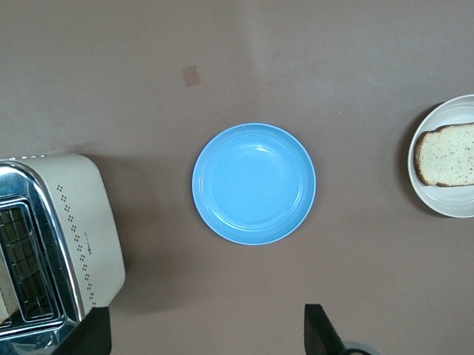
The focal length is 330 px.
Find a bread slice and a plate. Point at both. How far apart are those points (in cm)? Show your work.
Bread slice: at (454, 155), depth ≈ 52.8 cm
Plate: at (255, 176), depth ≈ 54.2 cm
Difference in the image plane ≈ 32.4 cm
Depth difference = 54.2 - 52.8 = 1.4 cm
Total distance = √(difference in the image plane² + depth difference²) = √(32.4² + 1.4²) = 32.4 cm
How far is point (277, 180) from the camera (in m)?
0.542
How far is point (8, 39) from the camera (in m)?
0.515
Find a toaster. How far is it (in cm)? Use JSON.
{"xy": [38, 206], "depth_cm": 37.0}
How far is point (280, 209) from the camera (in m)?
0.549
